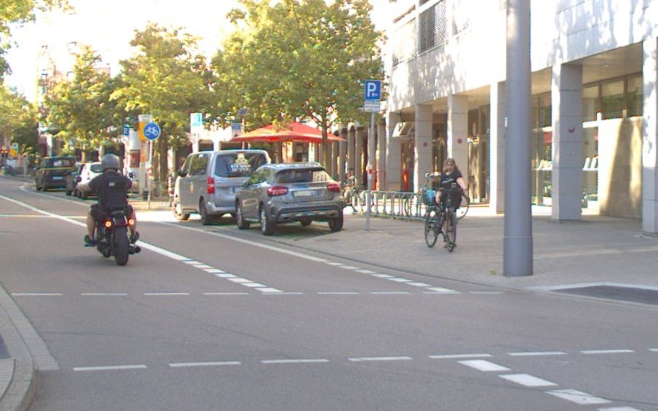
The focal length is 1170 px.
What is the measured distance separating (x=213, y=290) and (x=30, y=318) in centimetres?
251

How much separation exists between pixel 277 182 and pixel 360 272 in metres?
11.6

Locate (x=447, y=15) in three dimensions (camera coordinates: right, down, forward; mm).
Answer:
(4057, -6195, 39780)

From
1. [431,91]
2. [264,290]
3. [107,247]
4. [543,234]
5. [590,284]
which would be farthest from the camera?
[431,91]

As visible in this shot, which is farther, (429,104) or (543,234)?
(429,104)

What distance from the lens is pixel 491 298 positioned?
1191 cm

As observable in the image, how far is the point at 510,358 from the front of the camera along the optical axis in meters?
8.11

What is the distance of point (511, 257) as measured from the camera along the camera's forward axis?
16955 millimetres

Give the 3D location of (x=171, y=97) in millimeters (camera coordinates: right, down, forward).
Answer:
(-7350, -4816, 56015)

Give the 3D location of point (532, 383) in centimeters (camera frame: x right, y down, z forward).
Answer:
(124, 104, 713)

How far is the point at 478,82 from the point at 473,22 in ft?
15.3

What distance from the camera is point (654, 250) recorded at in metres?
17.0

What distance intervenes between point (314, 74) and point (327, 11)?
3.45m

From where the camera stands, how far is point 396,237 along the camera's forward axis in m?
20.7

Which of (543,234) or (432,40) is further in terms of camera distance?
(432,40)

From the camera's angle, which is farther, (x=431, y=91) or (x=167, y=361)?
(x=431, y=91)

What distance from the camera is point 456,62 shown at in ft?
127

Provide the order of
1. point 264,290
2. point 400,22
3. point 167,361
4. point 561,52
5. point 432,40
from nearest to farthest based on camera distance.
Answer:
point 167,361
point 264,290
point 561,52
point 432,40
point 400,22

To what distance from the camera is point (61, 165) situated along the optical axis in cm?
7034

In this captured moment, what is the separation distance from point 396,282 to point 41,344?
216 inches

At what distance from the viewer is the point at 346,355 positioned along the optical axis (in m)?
8.12

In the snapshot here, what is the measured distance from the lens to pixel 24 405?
6596 mm

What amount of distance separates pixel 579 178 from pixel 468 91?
12.4 meters
